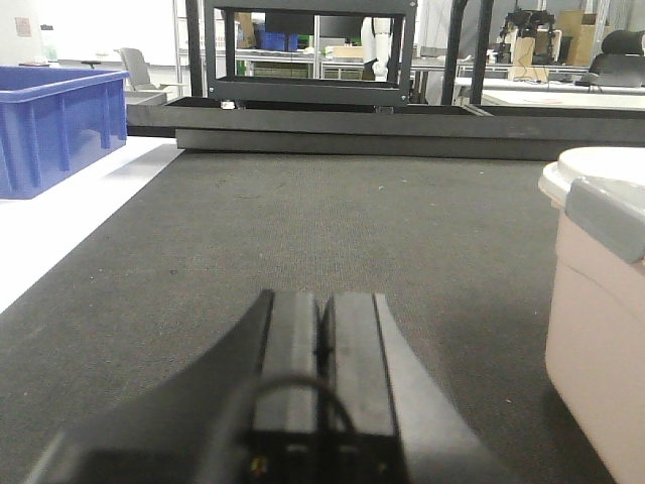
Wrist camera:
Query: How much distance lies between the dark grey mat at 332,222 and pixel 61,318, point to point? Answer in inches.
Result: 13.1 inches.
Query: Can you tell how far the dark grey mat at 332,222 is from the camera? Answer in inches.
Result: 25.1 inches.
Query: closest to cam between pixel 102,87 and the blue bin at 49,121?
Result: The blue bin at 49,121.
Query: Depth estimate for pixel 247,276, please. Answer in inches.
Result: 19.1 inches.
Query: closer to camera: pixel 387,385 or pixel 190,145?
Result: Pixel 387,385.
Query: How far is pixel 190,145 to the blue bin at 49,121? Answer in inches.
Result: 10.3 inches.
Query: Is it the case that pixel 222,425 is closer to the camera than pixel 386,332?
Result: Yep.
